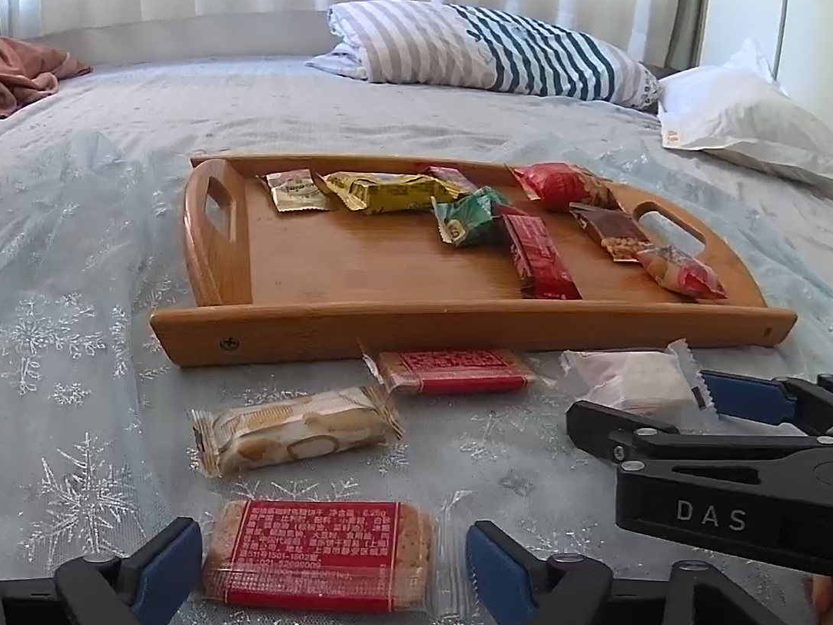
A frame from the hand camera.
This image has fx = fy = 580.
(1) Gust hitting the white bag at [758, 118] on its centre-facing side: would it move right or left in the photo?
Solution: right
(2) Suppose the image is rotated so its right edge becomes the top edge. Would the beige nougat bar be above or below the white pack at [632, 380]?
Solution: below
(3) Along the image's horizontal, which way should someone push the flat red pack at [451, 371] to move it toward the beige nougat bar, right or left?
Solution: left
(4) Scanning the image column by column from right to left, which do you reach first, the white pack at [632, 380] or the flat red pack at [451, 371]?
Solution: the white pack
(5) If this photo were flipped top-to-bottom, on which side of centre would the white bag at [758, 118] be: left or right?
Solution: right
